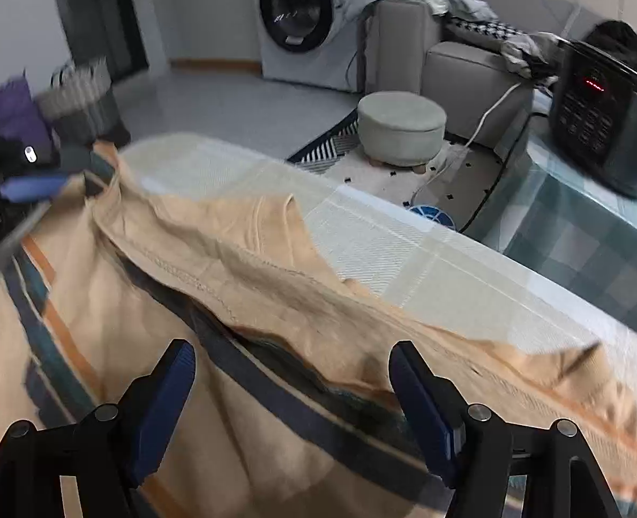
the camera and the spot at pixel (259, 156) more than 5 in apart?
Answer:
yes
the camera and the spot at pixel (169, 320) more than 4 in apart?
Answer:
yes
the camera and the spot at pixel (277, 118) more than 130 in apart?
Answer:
no
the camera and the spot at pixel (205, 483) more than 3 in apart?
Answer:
yes
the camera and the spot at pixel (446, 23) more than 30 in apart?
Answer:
yes
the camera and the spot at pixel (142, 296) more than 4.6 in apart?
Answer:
yes
